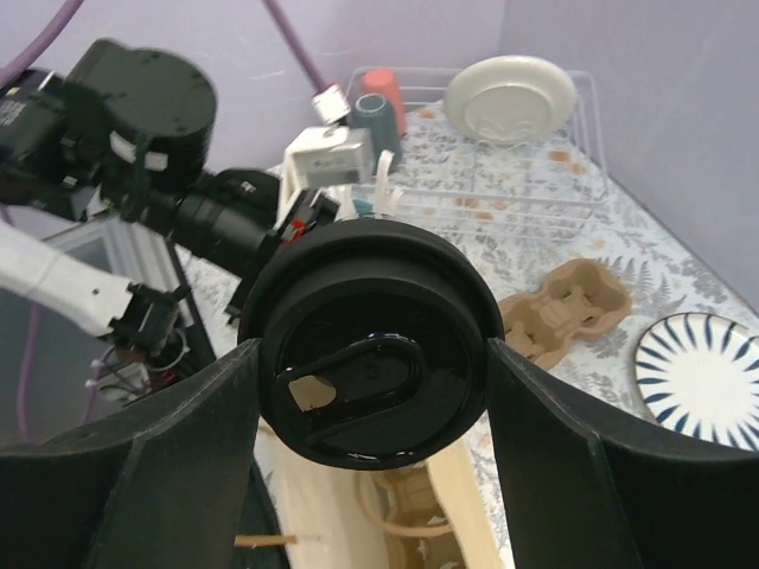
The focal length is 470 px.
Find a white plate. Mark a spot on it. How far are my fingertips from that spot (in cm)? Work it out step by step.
Where the fingertips would meet: at (375, 349), depth ~ 14.9 cm
White plate: at (510, 100), depth ~ 70.4 cm
Ahead = object depth - fingertip depth = 70.4 - 14.9 = 55.5 cm
Right of the fingertips ~ 20.0 cm
Down from the fingertips ~ -30.7 cm
Total distance = sqrt(ahead**2 + right**2 + down**2) = sqrt(55.5**2 + 20.0**2 + (-30.7)**2) = 66.5 cm
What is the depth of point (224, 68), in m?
0.701
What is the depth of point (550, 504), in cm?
9.2
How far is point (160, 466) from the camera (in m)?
0.077
